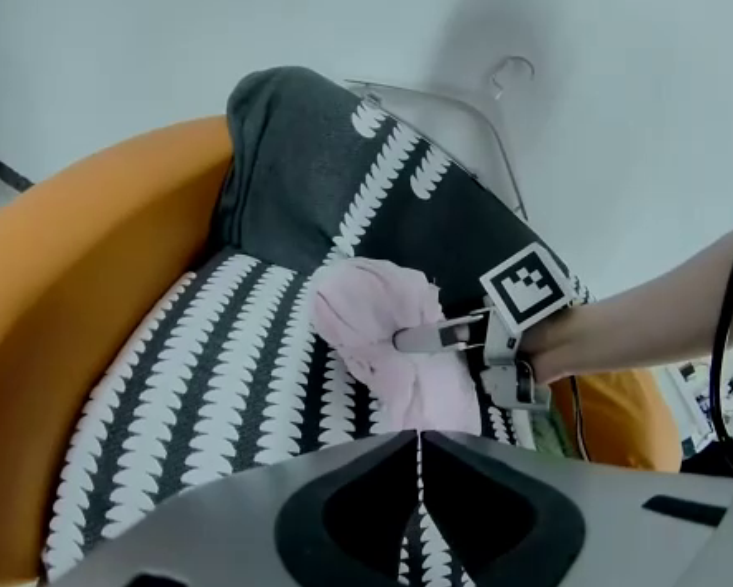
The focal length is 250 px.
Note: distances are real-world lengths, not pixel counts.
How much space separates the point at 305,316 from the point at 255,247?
0.164 m

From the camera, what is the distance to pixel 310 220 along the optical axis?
1.363 ft

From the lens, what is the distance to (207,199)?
33.5cm

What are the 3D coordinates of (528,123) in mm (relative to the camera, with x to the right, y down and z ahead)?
(285, -326, 354)

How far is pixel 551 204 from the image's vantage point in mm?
435

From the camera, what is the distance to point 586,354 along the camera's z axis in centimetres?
16.9

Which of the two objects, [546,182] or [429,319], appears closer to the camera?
[429,319]

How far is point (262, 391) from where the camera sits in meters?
0.282

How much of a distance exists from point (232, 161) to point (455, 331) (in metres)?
0.390

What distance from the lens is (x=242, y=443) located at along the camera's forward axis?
236 mm

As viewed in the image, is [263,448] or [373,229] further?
[373,229]

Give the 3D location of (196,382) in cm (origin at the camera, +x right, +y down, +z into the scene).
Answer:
(-19.9, 9.8, 25.8)

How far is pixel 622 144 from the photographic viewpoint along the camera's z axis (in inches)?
12.47

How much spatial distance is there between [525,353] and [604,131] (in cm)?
51.7

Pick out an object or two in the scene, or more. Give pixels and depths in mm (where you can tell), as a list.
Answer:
- cloth (374, 318): 278 mm
- orange chair shell (32, 319)
- cushion (199, 386): 257 mm

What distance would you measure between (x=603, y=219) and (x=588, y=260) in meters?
0.121

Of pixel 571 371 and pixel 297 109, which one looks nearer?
pixel 571 371

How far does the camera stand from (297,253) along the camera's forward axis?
44.8cm
